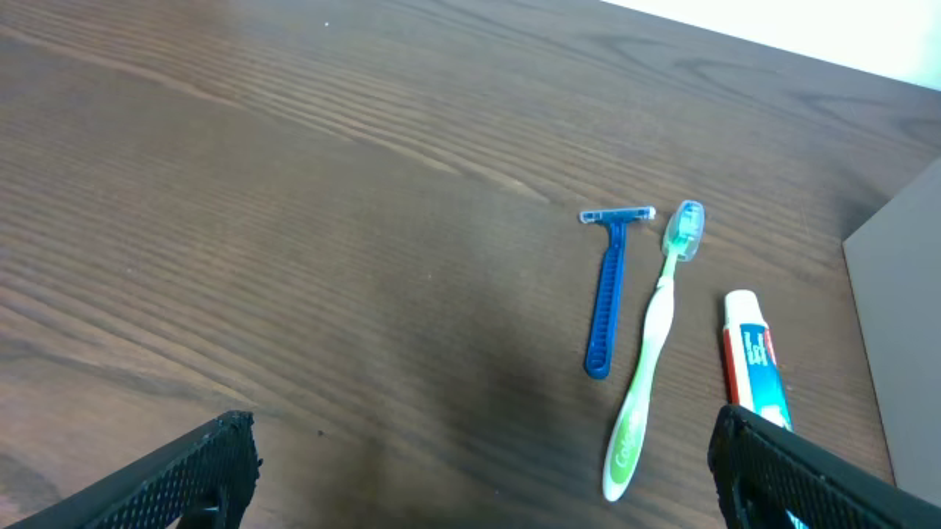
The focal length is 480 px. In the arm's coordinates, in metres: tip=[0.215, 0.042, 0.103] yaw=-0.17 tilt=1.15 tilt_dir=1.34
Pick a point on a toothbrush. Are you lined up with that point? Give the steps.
Toothbrush: pixel (684, 228)
Where the gripper would land, going straight down: below the picture
Error right in the picture ≈ 0.141 m
Error up in the picture ≈ 0.164 m
Picture right, in the arm's axes = (cos(yaw), sin(yaw)) = (cos(-0.17), sin(-0.17)) = (0.986, -0.169)
Picture up, in the arm's axes = (-sin(yaw), cos(yaw)) = (0.169, 0.986)
Move = error right × picture right + error up × picture up = 0.141 × (0.986, -0.169) + 0.164 × (0.169, 0.986) = (0.167, 0.138) m
Target = tip + move = (0.215, 0.042) + (0.167, 0.138) = (0.382, 0.180) m
Distance to move = √(0.167² + 0.138²) = 0.217 m
Lined up (within 0.02 m)? 0.217 ≥ 0.02, so no
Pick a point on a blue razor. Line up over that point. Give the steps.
Blue razor: pixel (615, 219)
Where the gripper would land, going straight down: below the picture
Error right in the picture ≈ 0.105 m
Error up in the picture ≈ 0.176 m
Picture right, in the arm's axes = (cos(yaw), sin(yaw)) = (cos(-0.17), sin(-0.17)) = (0.986, -0.169)
Picture up, in the arm's axes = (-sin(yaw), cos(yaw)) = (0.169, 0.986)
Move = error right × picture right + error up × picture up = 0.105 × (0.986, -0.169) + 0.176 × (0.169, 0.986) = (0.133, 0.156) m
Target = tip + move = (0.215, 0.042) + (0.133, 0.156) = (0.348, 0.198) m
Distance to move = √(0.133² + 0.156²) = 0.205 m
Lined up to begin with (within 0.02 m)? 0.205 ≥ 0.02, so no
